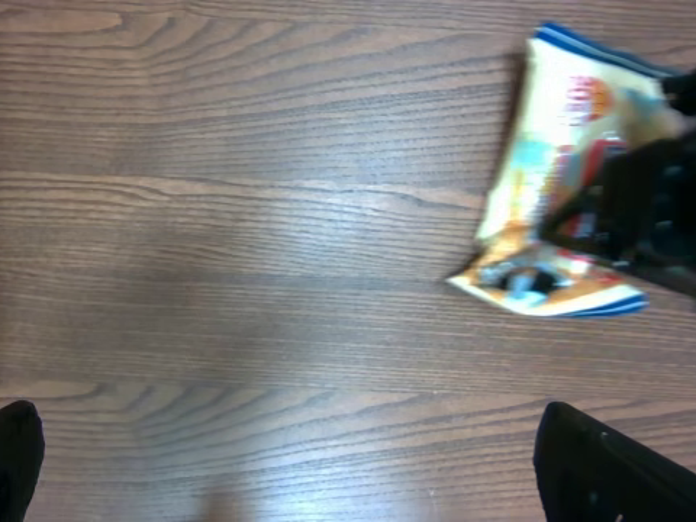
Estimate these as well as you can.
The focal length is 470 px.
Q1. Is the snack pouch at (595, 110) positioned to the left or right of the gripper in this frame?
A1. right

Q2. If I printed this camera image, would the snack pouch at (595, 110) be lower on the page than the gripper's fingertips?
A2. no

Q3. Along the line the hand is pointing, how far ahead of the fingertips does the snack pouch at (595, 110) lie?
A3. 0.292 metres

